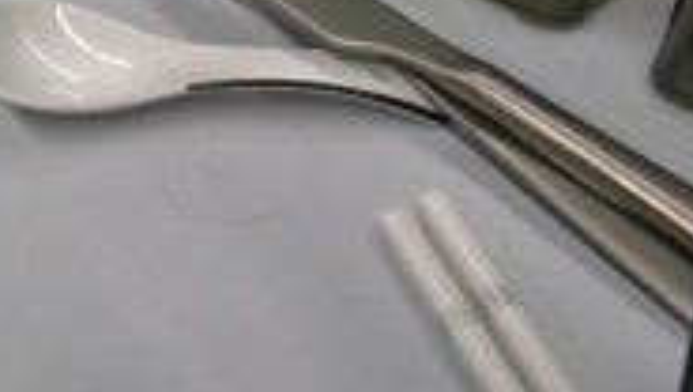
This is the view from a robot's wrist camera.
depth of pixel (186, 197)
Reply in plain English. 7.8 inches.
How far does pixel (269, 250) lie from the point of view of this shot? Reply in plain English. I'd say 7.3 inches.
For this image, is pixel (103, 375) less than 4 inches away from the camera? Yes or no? no
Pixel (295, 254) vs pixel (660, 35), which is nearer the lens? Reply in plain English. Pixel (295, 254) sits closer.
